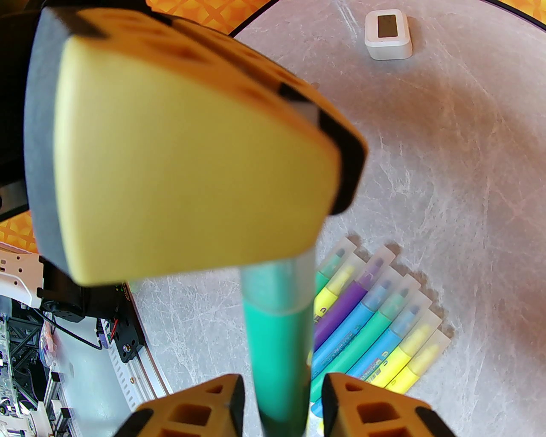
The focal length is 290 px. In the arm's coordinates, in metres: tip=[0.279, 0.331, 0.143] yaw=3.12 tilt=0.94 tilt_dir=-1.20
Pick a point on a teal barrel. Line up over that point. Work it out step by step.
Teal barrel: at (279, 341)
Spot straight below the gripper: (358, 353)
Error right in the picture ≈ 0.017 m, after correcting for the viewing angle (in raw pixels, the point is left of the landing spot)
Error up in the picture ≈ 0.013 m
Picture right, in the arm's axes = (cos(yaw), sin(yaw)) = (cos(3.12), sin(3.12)) = (-1.000, 0.022)
Picture up, in the arm's axes = (-sin(yaw), cos(yaw)) = (-0.022, -1.000)
Move = error right × picture right + error up × picture up = 0.017 × (-1.000, 0.022) + 0.013 × (-0.022, -1.000) = (-0.017, -0.013) m
New position = tip + move = (0.279, 0.331) + (-0.017, -0.013) = (0.262, 0.318) m
Distance to move = √((-0.017)² + (-0.013)²) = 0.021 m
Lined up already (within 0.02 m)? 0.021 ≥ 0.02, so no
